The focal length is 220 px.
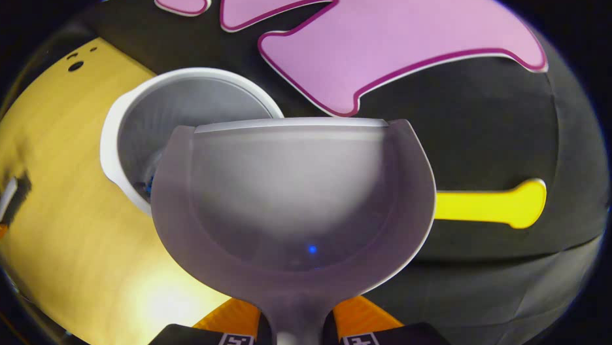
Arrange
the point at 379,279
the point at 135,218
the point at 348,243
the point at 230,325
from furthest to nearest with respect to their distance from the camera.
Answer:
the point at 135,218, the point at 348,243, the point at 379,279, the point at 230,325

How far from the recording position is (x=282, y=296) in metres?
0.103

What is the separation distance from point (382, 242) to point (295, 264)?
0.069 meters

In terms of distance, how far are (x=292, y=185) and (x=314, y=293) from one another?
0.091 meters

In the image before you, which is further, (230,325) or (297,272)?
(297,272)

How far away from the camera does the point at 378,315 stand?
79 millimetres

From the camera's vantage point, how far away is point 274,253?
14.5cm

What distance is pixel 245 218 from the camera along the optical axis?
15.3cm

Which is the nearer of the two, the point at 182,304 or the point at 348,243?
the point at 348,243

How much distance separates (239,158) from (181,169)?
0.051 m

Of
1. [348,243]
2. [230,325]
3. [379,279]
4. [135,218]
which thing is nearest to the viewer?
[230,325]

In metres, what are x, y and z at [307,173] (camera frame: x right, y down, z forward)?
(0.001, 0.001, 0.163)

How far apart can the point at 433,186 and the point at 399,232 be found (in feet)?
0.149

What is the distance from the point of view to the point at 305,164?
164 mm

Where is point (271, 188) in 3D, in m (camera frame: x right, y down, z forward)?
(-0.027, 0.014, 0.160)

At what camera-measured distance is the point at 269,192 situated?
0.521 feet

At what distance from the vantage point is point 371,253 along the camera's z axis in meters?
0.139

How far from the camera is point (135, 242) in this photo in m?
0.247

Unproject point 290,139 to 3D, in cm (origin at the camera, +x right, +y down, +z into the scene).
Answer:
(-1.2, -3.1, 16.7)

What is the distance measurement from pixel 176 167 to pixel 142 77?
366 millimetres

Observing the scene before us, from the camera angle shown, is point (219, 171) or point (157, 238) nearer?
point (219, 171)

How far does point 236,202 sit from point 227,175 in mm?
26

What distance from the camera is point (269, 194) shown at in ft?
0.520
